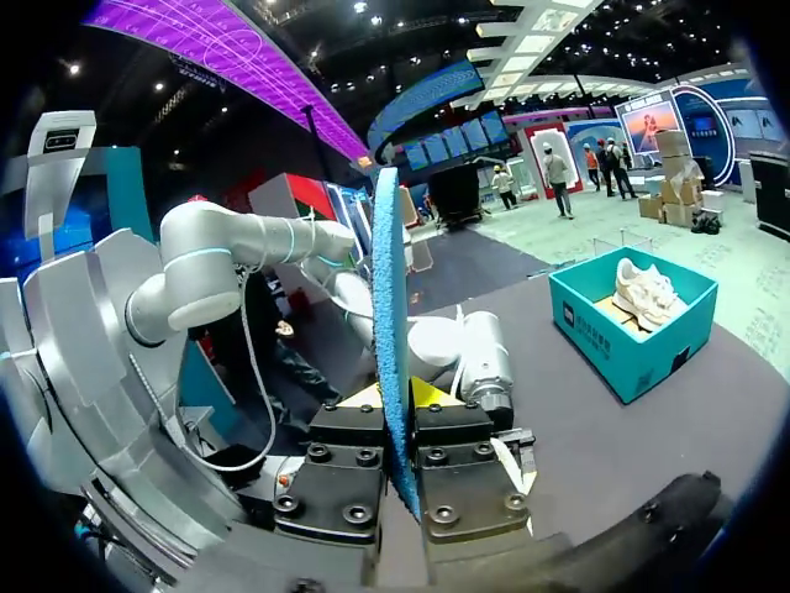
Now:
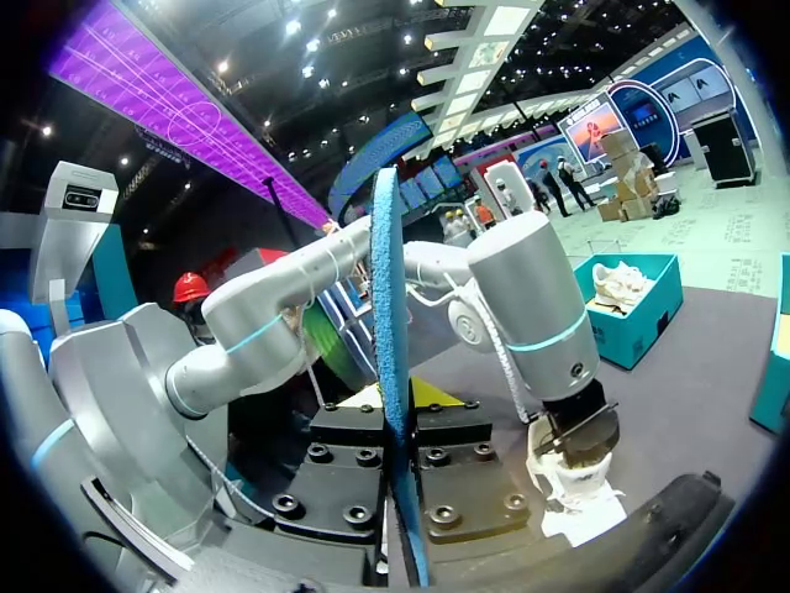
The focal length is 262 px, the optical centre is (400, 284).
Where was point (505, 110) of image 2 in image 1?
[564, 80]
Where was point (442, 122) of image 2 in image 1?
[496, 78]
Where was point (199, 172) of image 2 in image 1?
[235, 96]
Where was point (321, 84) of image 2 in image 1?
[373, 21]
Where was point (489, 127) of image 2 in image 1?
[544, 93]
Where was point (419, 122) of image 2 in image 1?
[472, 73]
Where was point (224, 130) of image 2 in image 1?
[264, 57]
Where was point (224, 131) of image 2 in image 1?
[264, 58]
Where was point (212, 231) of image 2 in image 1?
[244, 154]
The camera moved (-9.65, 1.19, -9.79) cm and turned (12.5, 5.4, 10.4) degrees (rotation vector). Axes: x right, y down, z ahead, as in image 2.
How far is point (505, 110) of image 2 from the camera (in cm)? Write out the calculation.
In image 1: (564, 80)
Lens distortion: too large to triangulate
Depth: about 713.6 cm
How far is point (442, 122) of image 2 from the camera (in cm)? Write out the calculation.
In image 1: (496, 78)
Lens distortion: too large to triangulate
Depth: about 719.3 cm
